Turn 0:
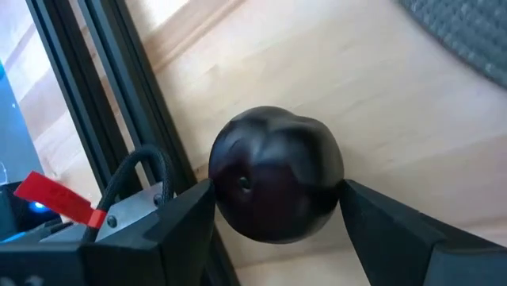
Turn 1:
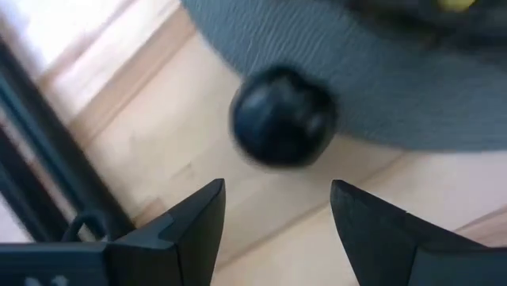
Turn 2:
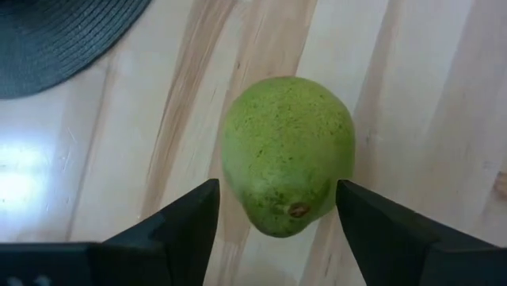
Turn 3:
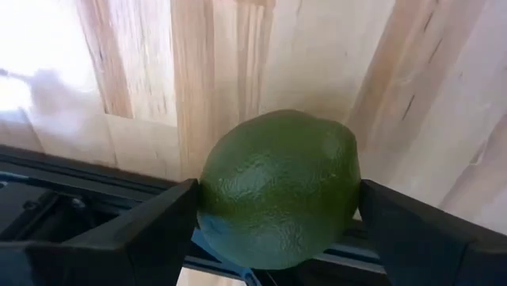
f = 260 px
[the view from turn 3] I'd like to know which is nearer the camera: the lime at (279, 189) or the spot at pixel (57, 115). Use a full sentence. Comparing how far the lime at (279, 189) and the spot at pixel (57, 115) are from the camera, the nearer is the lime at (279, 189).
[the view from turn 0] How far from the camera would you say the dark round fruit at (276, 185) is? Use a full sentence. Looking through the camera, the dark round fruit at (276, 185) is about 9.2 cm away.
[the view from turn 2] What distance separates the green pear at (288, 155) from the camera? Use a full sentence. The camera is separated from the green pear at (288, 155) by 9.7 cm.
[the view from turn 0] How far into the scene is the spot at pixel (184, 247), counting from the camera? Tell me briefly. The depth of the spot at pixel (184, 247) is 7.1 cm.
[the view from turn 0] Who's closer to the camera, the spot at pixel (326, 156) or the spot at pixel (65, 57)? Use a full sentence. Comparing how far the spot at pixel (326, 156) and the spot at pixel (65, 57) are from the camera, the nearer is the spot at pixel (326, 156).
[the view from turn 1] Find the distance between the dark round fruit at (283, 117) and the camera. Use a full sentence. In camera coordinates, the dark round fruit at (283, 117) has a depth of 12.0 cm.
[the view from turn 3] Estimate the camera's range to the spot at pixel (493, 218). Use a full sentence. Measured from the camera, the spot at pixel (493, 218) is 14.4 cm away.
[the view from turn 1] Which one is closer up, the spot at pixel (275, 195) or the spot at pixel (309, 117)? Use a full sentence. Between the spot at pixel (275, 195) and the spot at pixel (309, 117), the one more in the foreground is the spot at pixel (309, 117).
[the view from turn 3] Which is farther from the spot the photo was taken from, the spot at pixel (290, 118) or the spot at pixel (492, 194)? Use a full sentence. Depth comparison of the spot at pixel (290, 118) and the spot at pixel (492, 194): the farther is the spot at pixel (492, 194).
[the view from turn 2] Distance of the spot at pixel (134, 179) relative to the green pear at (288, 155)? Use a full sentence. Taking depth into account, the green pear at (288, 155) and the spot at pixel (134, 179) are 14.0 cm apart.
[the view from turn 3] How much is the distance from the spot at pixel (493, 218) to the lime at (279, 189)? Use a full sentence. The real-world distance between the spot at pixel (493, 218) and the lime at (279, 189) is approximately 14.2 cm.
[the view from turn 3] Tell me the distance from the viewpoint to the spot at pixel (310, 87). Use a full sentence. As far as I can tell, the spot at pixel (310, 87) is 11.3 cm from the camera.
